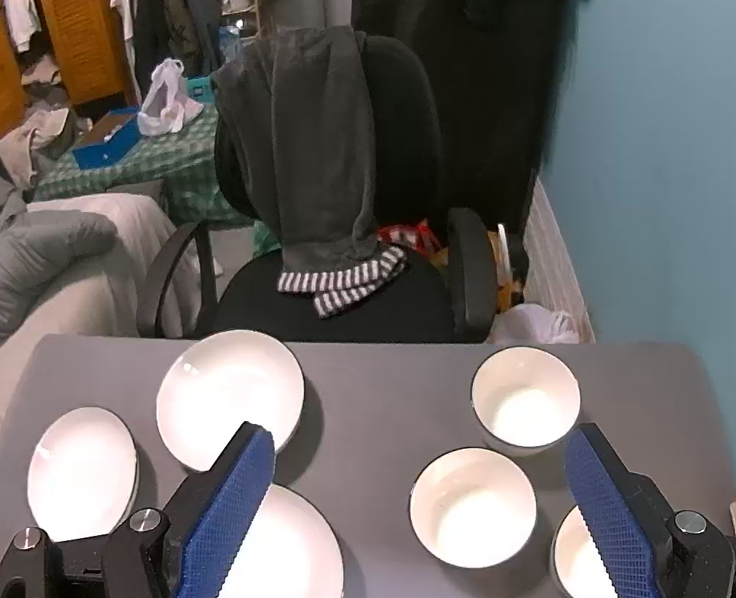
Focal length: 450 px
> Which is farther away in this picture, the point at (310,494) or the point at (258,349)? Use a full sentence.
Out of the point at (310,494) and the point at (258,349), the one further from the camera is the point at (258,349).
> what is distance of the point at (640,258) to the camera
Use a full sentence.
The point at (640,258) lies at roughly 63.2 cm from the camera.
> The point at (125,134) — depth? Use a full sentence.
The distance from the camera to the point at (125,134) is 145.3 cm.
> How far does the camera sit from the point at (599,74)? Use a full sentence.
The camera is separated from the point at (599,74) by 68.2 cm.
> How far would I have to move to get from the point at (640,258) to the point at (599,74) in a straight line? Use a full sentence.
The distance from the point at (640,258) to the point at (599,74) is 35.7 cm.
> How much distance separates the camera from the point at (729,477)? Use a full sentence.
The point at (729,477) is at a depth of 34.2 cm.
